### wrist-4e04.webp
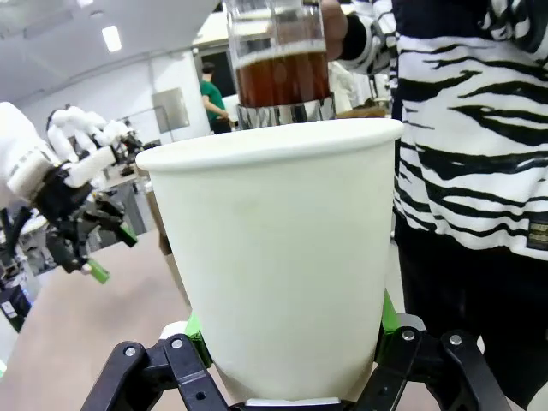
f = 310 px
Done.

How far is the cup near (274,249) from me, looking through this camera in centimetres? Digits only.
6.9
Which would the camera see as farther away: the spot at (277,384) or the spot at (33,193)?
spot at (33,193)
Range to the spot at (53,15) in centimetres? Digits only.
193.5
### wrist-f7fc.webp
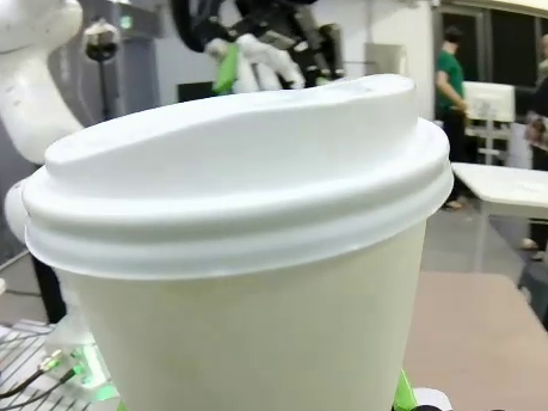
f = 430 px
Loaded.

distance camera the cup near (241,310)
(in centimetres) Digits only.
6.0
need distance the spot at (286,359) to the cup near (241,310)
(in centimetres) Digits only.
1.3
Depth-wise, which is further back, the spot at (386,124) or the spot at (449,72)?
spot at (449,72)
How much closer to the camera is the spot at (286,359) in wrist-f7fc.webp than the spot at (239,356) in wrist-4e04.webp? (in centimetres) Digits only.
2.1
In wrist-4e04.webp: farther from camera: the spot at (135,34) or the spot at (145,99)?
spot at (145,99)
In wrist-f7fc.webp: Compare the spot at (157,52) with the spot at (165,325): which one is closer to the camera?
spot at (165,325)
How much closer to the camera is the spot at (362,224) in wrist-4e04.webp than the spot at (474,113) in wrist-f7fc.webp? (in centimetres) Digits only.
429.2
